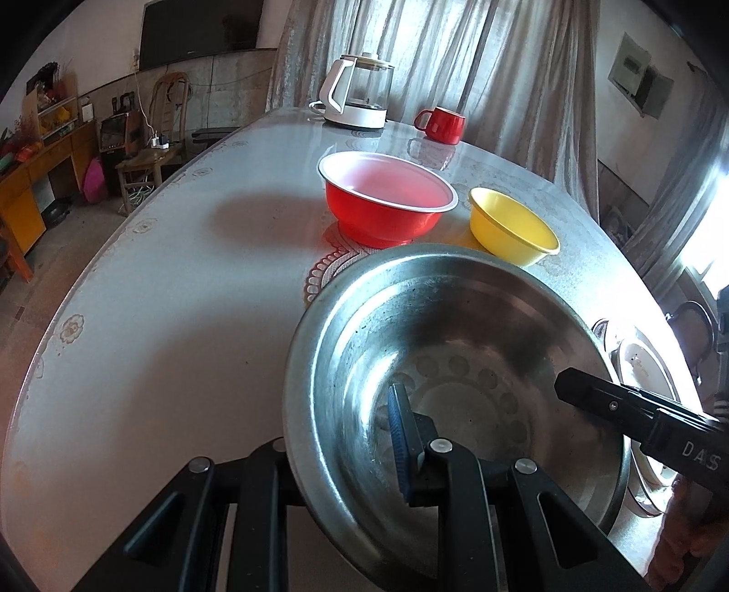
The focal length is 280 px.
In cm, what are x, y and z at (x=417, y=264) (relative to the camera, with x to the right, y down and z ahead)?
(2.9, -2.8, 14.1)

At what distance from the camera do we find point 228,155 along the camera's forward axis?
0.312 meters

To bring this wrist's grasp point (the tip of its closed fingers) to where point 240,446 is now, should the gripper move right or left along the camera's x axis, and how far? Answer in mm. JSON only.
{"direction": "left", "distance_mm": 57}

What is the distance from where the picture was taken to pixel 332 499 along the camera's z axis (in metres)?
0.062

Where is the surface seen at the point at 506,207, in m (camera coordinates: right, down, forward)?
(0.180, -0.139, 0.298)

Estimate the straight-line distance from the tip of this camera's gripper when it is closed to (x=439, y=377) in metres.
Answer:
0.053

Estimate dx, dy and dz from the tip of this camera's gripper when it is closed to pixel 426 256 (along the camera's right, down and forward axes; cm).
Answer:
(3.4, -6.7, 1.1)

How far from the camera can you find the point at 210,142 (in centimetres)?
129.3

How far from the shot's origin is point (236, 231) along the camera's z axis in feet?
0.684

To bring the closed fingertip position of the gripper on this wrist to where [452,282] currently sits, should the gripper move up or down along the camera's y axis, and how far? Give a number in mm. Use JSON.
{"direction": "up", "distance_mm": 55}

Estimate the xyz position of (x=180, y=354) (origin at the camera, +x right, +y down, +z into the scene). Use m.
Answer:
(-0.103, 0.021, 0.134)

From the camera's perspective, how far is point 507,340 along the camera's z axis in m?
0.161

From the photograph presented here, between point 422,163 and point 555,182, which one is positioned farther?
point 555,182

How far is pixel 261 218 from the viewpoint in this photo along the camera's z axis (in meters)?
0.226

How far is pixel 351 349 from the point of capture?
129mm

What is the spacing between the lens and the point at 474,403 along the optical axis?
5.97 inches

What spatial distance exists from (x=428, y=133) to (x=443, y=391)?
66.9 cm

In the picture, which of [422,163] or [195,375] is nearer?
[195,375]

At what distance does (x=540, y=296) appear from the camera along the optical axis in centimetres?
14.7

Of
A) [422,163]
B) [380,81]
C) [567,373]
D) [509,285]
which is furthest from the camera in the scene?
[380,81]

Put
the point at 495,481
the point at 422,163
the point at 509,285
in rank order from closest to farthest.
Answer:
the point at 495,481 → the point at 509,285 → the point at 422,163

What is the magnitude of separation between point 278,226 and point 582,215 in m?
0.832

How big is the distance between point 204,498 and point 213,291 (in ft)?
0.470

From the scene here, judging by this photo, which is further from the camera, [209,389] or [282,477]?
[209,389]

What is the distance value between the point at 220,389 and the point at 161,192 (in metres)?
0.260

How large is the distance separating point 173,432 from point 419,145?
2.050 feet

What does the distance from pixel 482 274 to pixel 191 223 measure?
23.7cm
